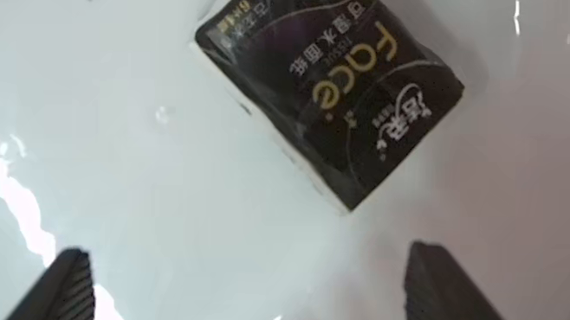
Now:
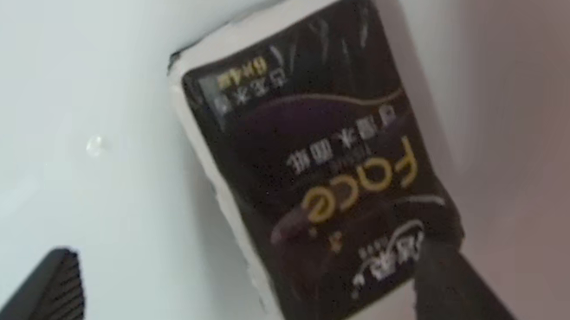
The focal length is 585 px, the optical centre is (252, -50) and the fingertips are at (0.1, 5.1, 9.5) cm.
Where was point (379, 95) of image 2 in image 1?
out of view
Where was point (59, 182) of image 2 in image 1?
[146, 147]
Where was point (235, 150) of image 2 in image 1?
[248, 74]
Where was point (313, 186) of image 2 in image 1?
[316, 82]
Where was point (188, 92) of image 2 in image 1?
[202, 45]
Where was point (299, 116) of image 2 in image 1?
[285, 32]
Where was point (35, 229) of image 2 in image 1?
[139, 189]
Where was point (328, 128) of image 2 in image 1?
[312, 34]
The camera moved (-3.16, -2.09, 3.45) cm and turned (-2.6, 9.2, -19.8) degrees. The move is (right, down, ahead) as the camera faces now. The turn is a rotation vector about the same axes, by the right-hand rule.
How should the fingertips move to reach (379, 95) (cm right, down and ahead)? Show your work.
Same point in image 1: out of view, so can't triangulate
Depth by eye ≈ 12.5 cm
Right of the camera ≈ 2.7 cm
Down from the camera ≈ 2.9 cm
From the fingertips = (right, down, depth) − fingertips = (2.7, 2.9, 12.5) − (0.1, 5.1, 9.5) = (2.6, -2.2, 3.0) cm
Between the fingers? no
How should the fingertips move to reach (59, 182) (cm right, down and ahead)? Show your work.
Same point in image 1: (146, 147)
Lens distortion: small
Corrected for the turn = (146, 147) rotated by (2.6, -9.2, 19.8) degrees = (-11, 62)
Disparity in y = 62 − 182 = -120 px
Pixels from centre = 62 − (-50) = 112 px
Depth = (focal length × move down − pixels from centre × move ahead) / disparity = (585 × (-2.09) − 112 × 3.45) / (-120) = (-1222.65 − 386.4) / (-120) = -1609.05 / (-120) = 13.4 cm
Right of the camera ≈ -4.4 cm
Down from the camera ≈ 5.0 cm
From the fingertips = (right, down, depth) − fingertips = (-4.4, 5.0, 13.4) − (0.1, 5.1, 9.5) = (-4.5, -0.1, 3.9) cm
Between the fingers? no
